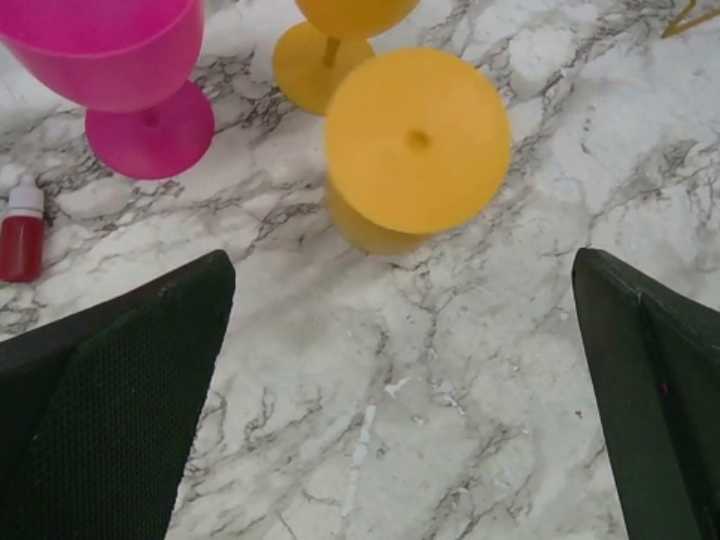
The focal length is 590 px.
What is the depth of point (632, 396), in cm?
10.8
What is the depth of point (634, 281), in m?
0.115
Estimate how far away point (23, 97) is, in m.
0.350
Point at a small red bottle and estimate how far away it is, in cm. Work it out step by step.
Position in the image: (24, 227)
Edges: (17, 280), (26, 176)
Size in the image = √((26 − 17)² + (280 − 176)²) = 104 px
Actual size ≈ 6.1 cm
Depth = focal length × actual size ÷ size in the image = 590 × 6.1 ÷ 104 = 34.6 cm
